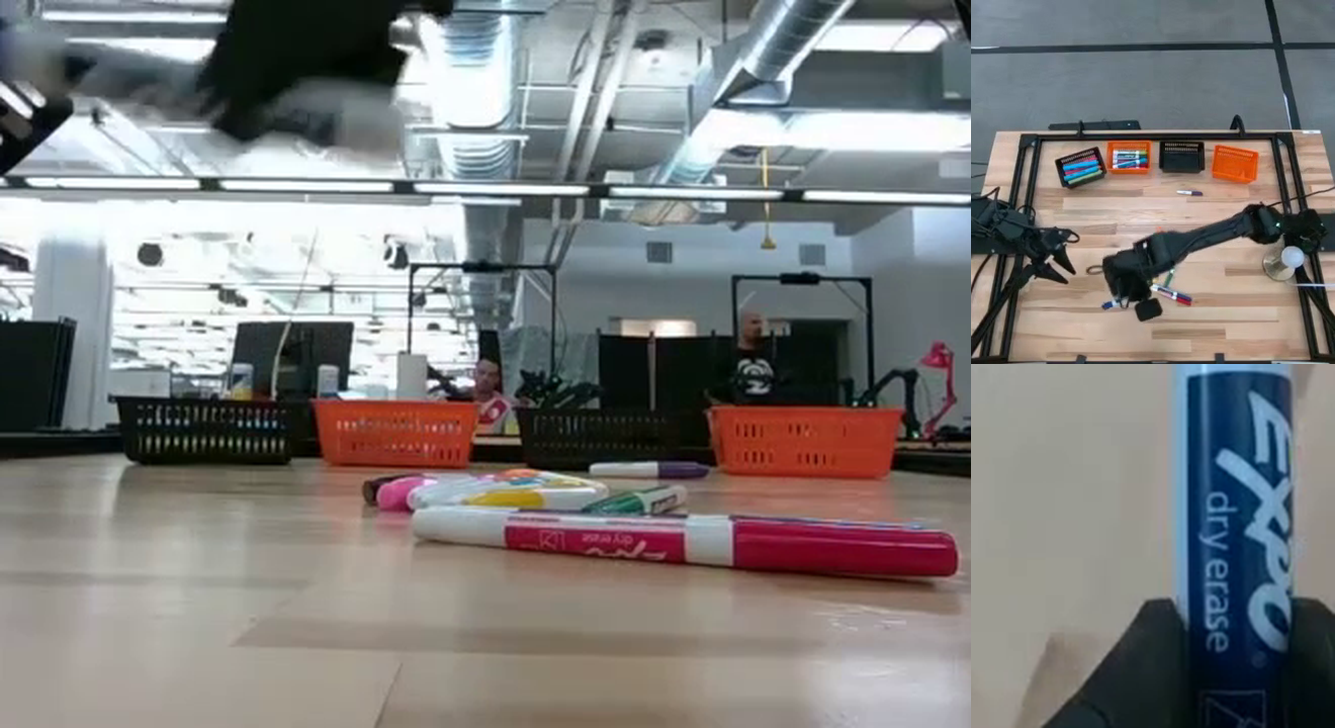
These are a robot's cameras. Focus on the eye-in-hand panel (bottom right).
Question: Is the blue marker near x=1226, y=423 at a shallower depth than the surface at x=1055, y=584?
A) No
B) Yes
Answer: B

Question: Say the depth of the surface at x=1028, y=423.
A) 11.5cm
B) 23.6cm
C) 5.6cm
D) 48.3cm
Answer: B

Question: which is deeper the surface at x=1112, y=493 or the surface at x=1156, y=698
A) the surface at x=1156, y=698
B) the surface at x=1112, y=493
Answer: B

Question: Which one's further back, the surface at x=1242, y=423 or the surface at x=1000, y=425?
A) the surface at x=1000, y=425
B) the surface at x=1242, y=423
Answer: A

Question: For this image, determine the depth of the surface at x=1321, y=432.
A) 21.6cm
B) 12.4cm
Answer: A

